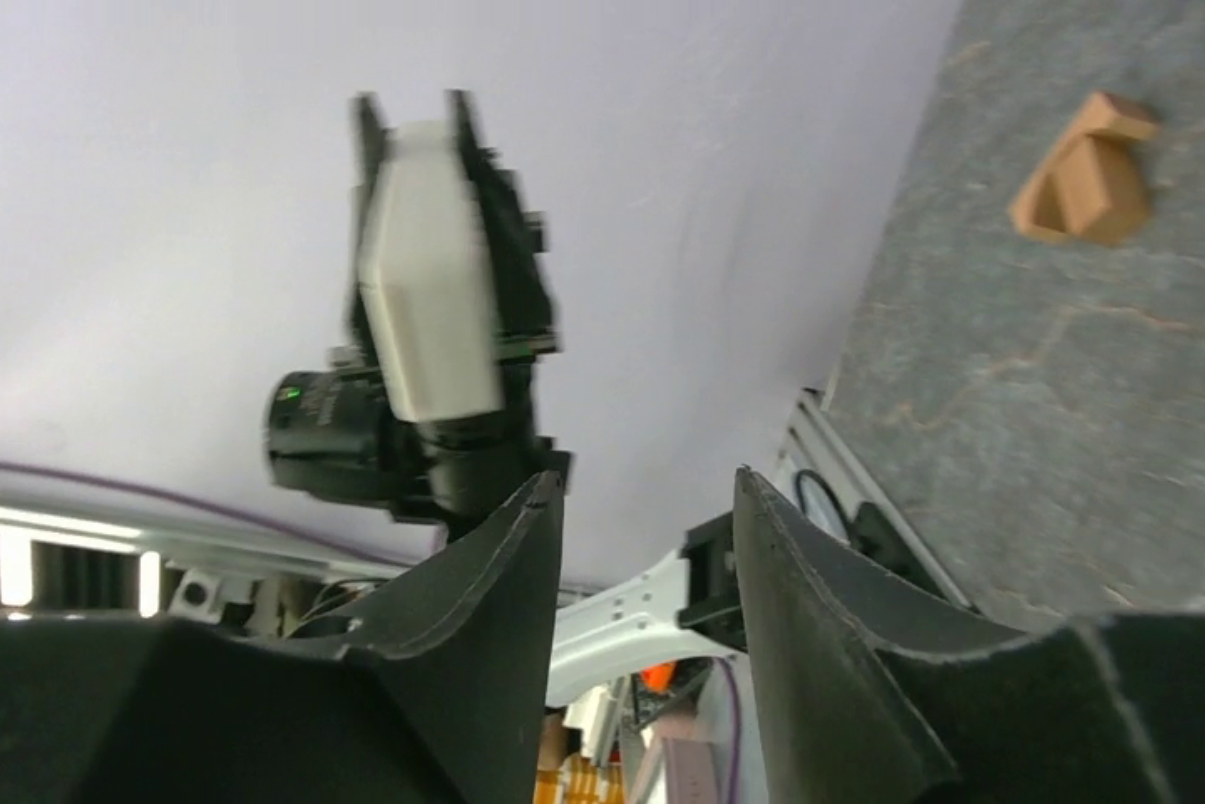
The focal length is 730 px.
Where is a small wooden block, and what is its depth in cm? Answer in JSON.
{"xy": [1098, 185], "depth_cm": 34.9}
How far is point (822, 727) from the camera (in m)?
0.072
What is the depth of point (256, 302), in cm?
68.0
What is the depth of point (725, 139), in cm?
65.6
